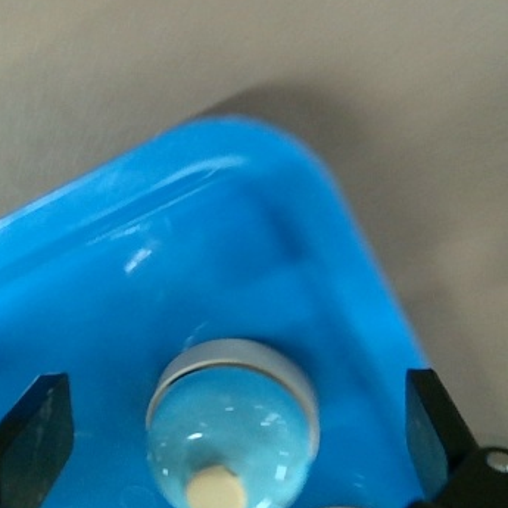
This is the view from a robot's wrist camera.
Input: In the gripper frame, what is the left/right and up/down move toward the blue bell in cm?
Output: 0.3 centimeters left and 2.4 centimeters down
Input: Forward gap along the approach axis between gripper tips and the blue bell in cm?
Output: approximately 1.9 centimeters
